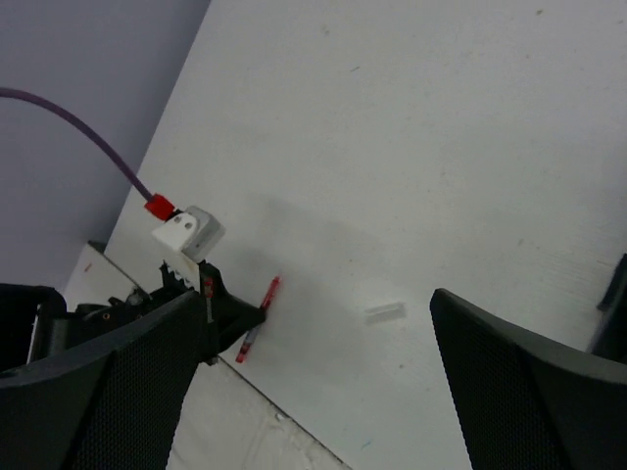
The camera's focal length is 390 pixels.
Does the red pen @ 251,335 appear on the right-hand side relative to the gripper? no
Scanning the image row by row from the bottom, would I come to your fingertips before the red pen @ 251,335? no
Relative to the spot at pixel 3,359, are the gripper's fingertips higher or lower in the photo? higher
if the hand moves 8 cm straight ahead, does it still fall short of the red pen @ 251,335 yes
